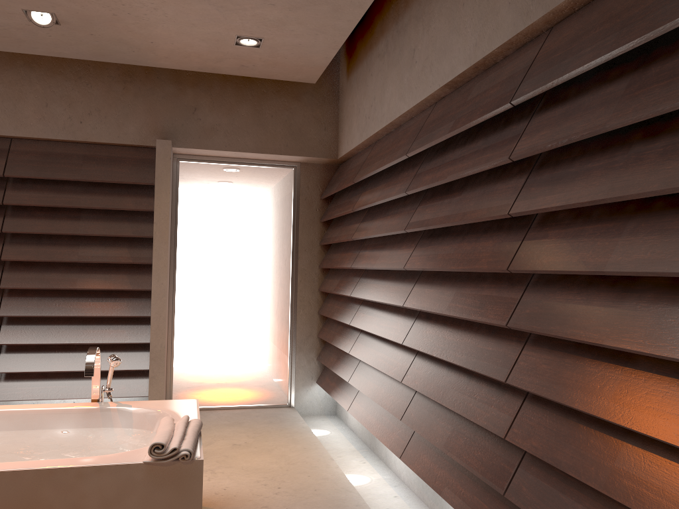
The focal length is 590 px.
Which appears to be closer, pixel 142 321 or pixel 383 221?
pixel 383 221

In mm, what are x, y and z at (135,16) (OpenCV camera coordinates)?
(-1125, -1312, 3245)

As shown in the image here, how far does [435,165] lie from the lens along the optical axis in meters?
2.74

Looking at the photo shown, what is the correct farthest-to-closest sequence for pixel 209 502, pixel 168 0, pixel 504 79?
pixel 168 0 → pixel 209 502 → pixel 504 79

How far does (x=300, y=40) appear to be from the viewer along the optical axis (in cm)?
352

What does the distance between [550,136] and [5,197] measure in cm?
364

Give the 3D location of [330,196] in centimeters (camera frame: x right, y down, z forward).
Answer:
(-7, -48, 488)

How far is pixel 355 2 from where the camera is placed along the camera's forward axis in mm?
3004

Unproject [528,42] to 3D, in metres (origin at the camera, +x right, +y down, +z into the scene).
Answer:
(0.71, -0.79, 2.19)

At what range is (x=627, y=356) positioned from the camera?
5.11 feet

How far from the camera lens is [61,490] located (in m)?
1.82

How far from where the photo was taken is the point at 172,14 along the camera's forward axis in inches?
126

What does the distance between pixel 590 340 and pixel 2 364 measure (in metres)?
3.83

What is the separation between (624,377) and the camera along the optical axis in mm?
1529

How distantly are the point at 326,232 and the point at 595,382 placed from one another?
11.0ft

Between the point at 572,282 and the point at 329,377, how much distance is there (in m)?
3.03

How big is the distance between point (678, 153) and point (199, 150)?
141 inches

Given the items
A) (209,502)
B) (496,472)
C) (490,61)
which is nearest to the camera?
(496,472)

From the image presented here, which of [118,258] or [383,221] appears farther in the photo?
[118,258]

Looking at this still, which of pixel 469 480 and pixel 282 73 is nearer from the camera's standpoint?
pixel 469 480

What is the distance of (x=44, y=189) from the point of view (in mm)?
4087

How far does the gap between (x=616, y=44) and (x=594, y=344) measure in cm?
79

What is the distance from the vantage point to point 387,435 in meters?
3.17
